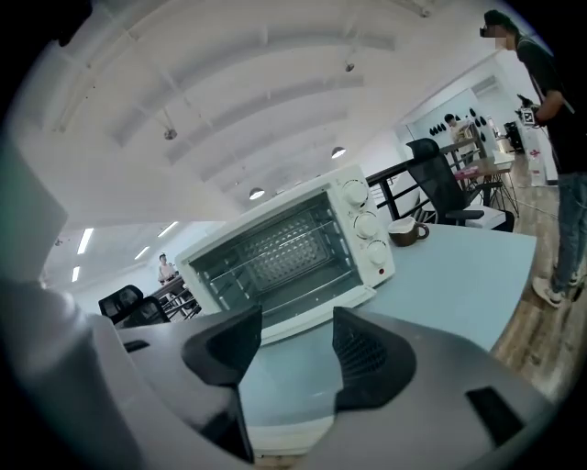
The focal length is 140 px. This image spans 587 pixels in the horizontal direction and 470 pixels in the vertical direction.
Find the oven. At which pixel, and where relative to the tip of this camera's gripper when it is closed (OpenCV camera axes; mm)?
(284, 253), offset (-36, 1, 402)

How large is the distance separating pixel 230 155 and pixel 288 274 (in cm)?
426.0

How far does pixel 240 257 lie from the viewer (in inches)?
19.49

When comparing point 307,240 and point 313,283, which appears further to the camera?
point 307,240

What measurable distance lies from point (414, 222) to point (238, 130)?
3.98 m

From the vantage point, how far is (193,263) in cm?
25.9

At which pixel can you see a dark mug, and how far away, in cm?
[405,231], 35.3 cm

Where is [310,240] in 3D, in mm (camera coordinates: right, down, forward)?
(52, 6, 510)

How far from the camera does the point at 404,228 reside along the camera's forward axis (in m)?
0.36

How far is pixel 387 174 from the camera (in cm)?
91.4

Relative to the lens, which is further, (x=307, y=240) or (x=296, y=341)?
(x=307, y=240)

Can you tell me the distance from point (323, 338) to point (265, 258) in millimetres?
345

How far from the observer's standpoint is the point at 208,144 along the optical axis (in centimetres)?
266.9

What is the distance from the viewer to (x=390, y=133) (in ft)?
10.86

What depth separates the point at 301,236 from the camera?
1.655 feet

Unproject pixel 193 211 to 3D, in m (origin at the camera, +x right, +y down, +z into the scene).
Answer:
(-2.790, -0.756, 3.236)

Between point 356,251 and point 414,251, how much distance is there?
23.4 cm

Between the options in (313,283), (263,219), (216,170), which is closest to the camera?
(263,219)

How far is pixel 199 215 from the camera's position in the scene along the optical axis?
11.322 ft

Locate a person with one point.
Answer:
(550, 120)
